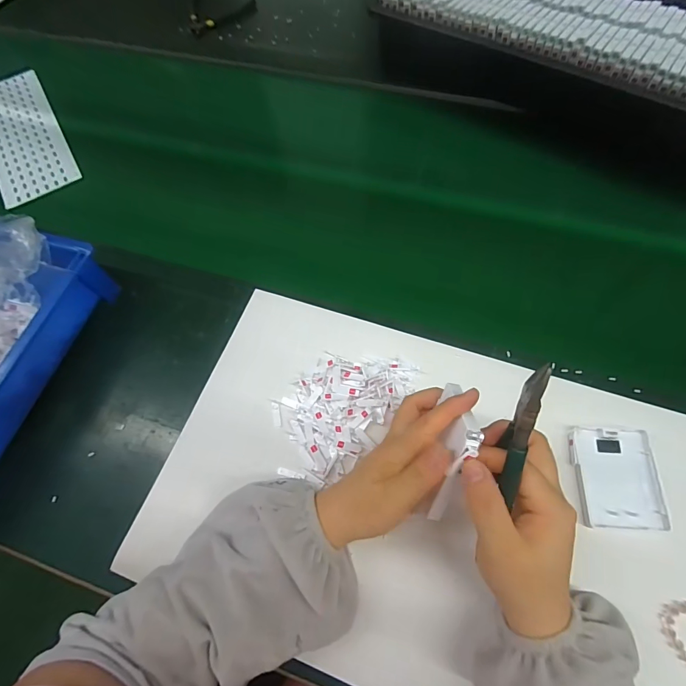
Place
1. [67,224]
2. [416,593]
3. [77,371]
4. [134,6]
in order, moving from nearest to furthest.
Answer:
1. [416,593]
2. [77,371]
3. [67,224]
4. [134,6]

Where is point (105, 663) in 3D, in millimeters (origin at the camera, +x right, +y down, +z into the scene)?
(-150, 204, 236)

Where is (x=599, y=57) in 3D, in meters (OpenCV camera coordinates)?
(0.311, -0.345, 0.463)

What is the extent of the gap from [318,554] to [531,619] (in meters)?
0.142

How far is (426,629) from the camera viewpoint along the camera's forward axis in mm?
310

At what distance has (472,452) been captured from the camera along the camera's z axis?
246 mm

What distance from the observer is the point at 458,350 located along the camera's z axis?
0.404m

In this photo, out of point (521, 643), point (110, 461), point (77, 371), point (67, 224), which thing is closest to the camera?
point (521, 643)

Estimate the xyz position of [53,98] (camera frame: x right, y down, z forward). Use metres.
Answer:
(-0.474, -0.400, 0.637)

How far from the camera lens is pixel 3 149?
58.9 cm

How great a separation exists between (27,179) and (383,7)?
57.6 centimetres

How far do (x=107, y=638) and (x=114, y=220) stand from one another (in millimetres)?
516

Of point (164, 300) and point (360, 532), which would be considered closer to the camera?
point (360, 532)

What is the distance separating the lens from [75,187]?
55.8 centimetres

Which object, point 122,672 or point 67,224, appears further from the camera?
point 67,224

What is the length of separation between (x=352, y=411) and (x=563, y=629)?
0.721 ft

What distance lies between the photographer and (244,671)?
256mm

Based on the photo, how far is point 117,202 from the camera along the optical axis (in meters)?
0.570

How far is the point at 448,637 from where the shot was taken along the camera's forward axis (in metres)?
0.305

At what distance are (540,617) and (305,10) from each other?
3.035 feet

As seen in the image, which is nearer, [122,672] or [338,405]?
[122,672]

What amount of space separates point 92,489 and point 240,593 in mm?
204

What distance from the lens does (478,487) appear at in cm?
23.7
